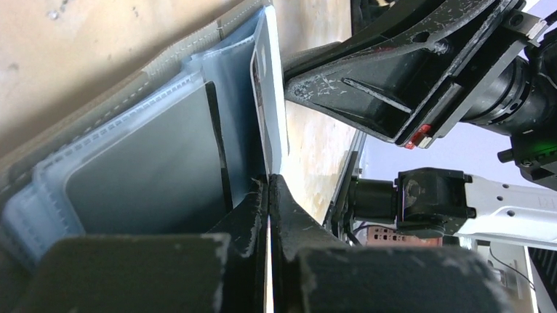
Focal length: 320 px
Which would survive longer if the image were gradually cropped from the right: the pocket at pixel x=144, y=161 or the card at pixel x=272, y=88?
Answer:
the pocket
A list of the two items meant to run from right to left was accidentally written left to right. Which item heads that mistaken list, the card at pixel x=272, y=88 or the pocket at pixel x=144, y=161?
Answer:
the pocket
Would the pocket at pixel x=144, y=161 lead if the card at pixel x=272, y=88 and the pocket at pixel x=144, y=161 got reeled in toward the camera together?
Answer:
yes
